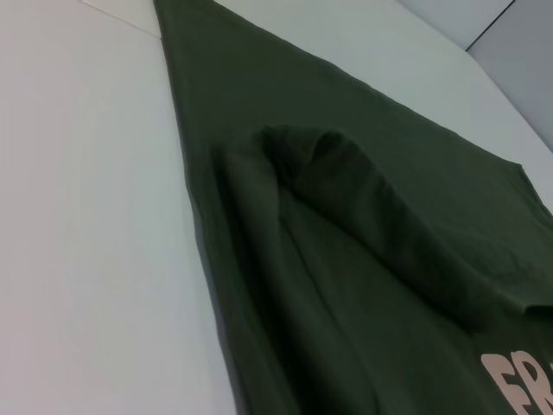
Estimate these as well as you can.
navy green shirt pixel: (346, 217)
camera range to point (476, 166): 59.6 centimetres
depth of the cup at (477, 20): cup not found
